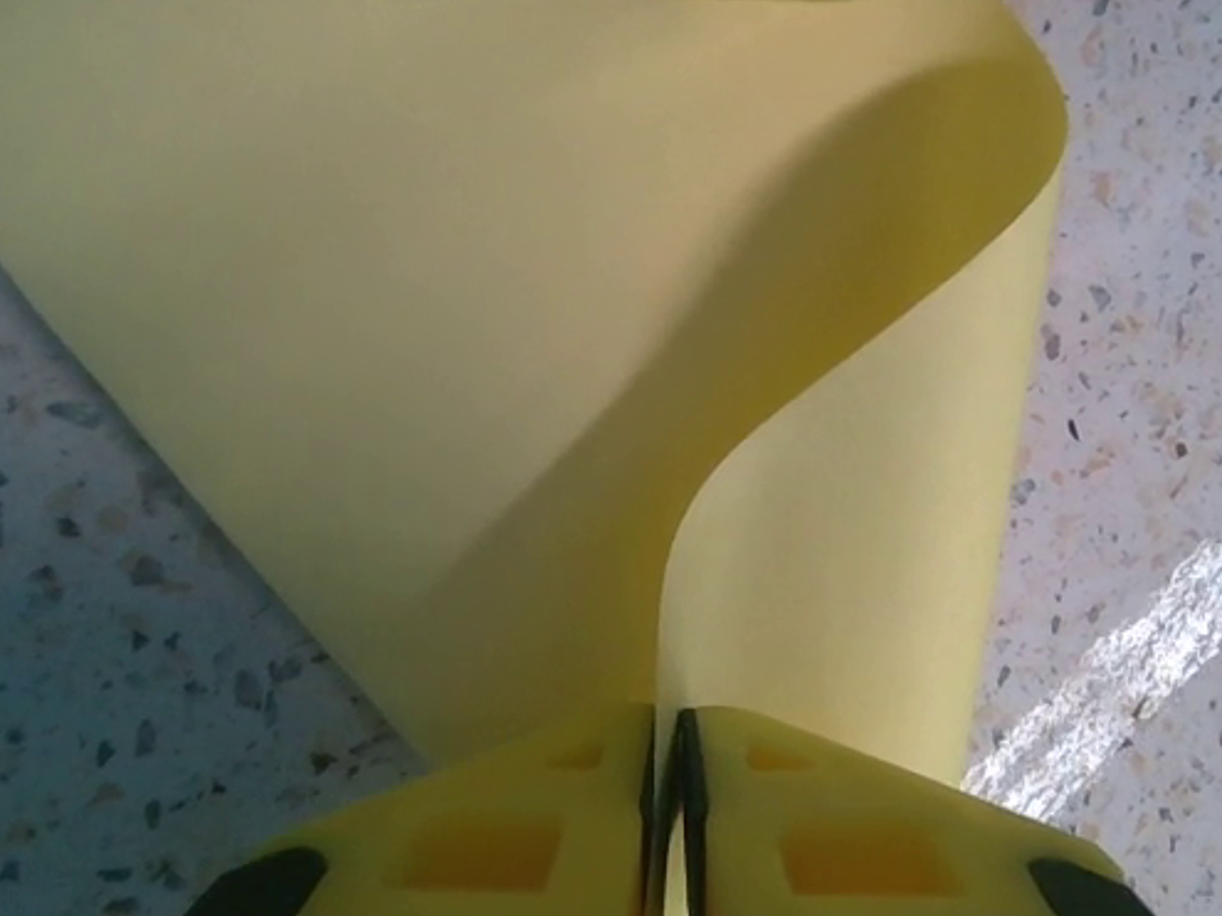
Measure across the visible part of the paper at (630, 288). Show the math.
Real size ≈ 10.5 cm
Edge pixels: (8, 267), (1037, 303)
Apparent size = √((1037 − 8)² + (303 − 267)²) = 1030 px
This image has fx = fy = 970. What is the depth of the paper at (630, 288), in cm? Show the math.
Depth = focal length × real size ÷ apparent size = 970 × 10.5 ÷ 1030 = 9.9 cm
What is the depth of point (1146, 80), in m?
0.122
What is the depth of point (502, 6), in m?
0.090
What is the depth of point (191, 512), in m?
0.084
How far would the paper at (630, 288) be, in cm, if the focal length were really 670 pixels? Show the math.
Depth = focal length × real size ÷ apparent size = 670 × 10.5 ÷ 1030 = 6.8 cm
